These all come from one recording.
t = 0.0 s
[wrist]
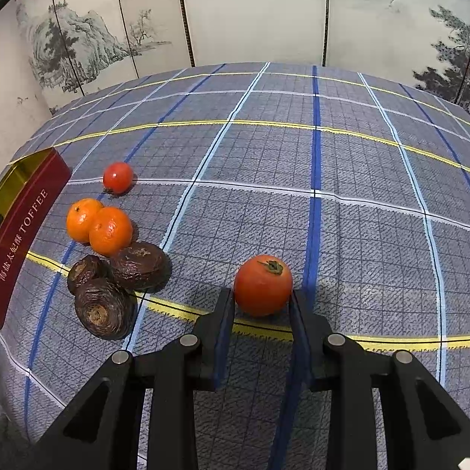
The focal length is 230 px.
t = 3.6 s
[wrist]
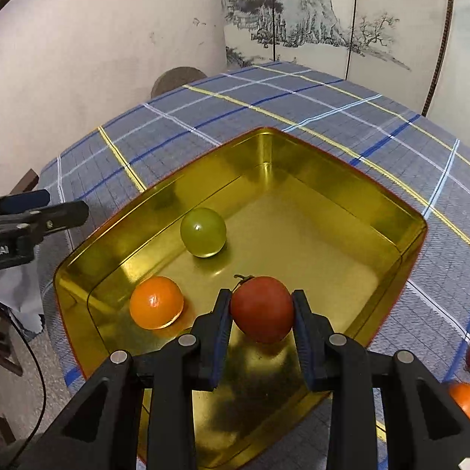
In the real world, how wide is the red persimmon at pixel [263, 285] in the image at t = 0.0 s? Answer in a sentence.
The real width of the red persimmon at pixel [263, 285] in the image at t = 0.0 s is roughly 3.0 centimetres.
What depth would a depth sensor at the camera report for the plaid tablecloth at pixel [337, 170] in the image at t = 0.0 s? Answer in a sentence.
The plaid tablecloth at pixel [337, 170] in the image at t = 0.0 s lies at roughly 19.5 centimetres from the camera.
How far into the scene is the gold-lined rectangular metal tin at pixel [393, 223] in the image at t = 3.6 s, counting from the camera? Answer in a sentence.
The distance between the lens and the gold-lined rectangular metal tin at pixel [393, 223] in the image at t = 3.6 s is 16.8 centimetres.
